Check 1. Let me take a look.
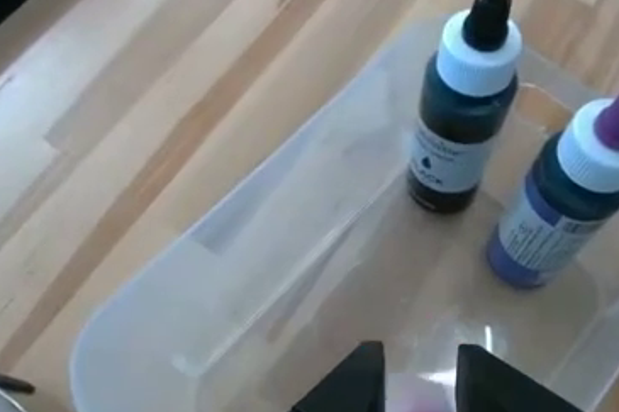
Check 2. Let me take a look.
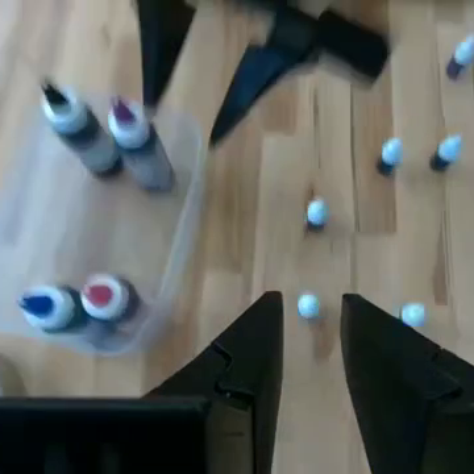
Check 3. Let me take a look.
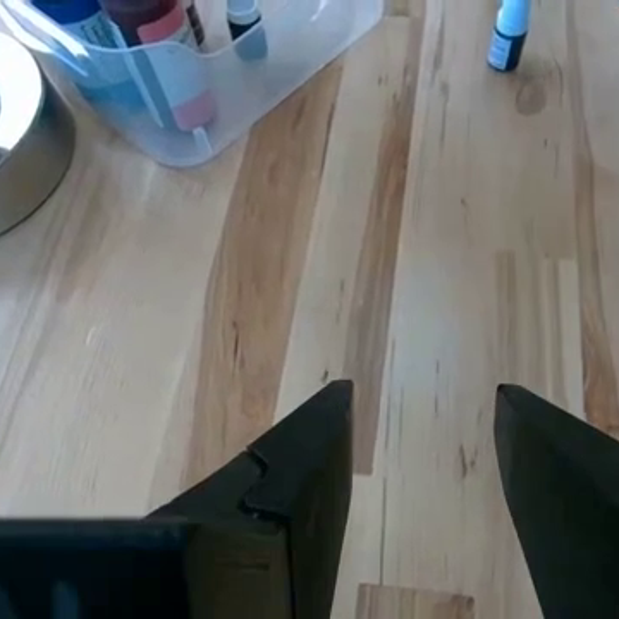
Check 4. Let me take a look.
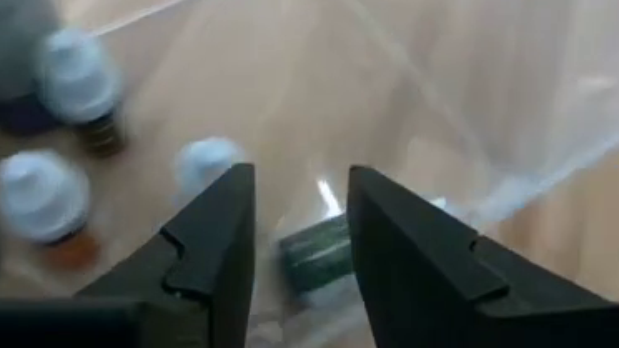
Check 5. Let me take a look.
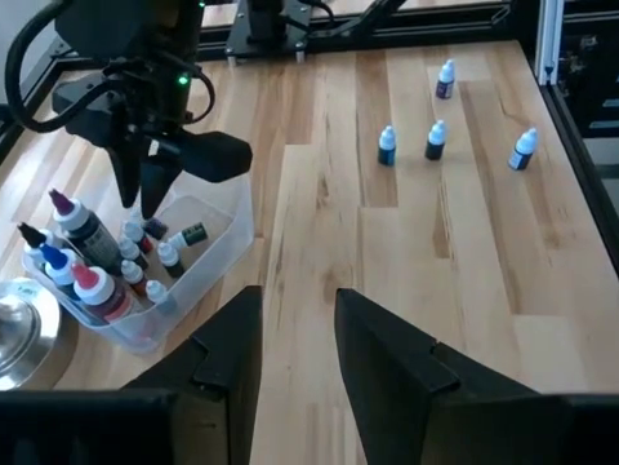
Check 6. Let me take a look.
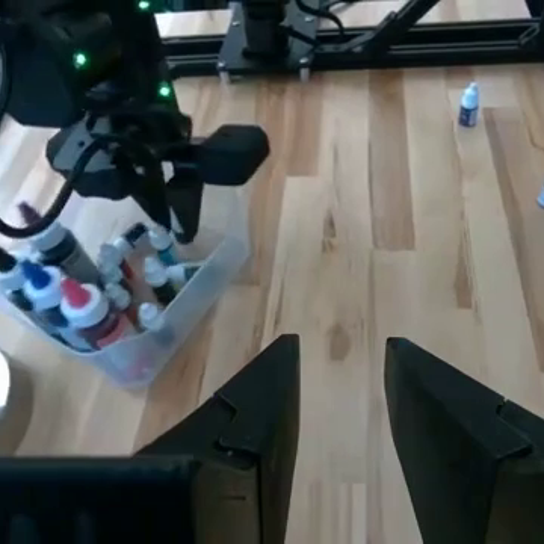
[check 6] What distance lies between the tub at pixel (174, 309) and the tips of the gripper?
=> Measured at the fingertips, my distance to the tub at pixel (174, 309) is 31.1 cm.
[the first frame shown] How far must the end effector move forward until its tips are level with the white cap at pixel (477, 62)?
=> Measured along the approach axis, the fingertips are short of the white cap at pixel (477, 62) by 10.2 cm.
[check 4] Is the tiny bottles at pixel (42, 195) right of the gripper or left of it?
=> Aligning the TCP with the tiny bottles at pixel (42, 195) requires a shift to the left.
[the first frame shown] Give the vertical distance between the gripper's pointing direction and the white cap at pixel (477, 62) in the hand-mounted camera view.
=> To line the gripper up with the white cap at pixel (477, 62) in its own frame, it must move 6.1 cm up.
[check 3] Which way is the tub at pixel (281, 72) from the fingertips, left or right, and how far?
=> The sideways correction needed to align the end effector with the tub at pixel (281, 72) is 6.8 cm left.
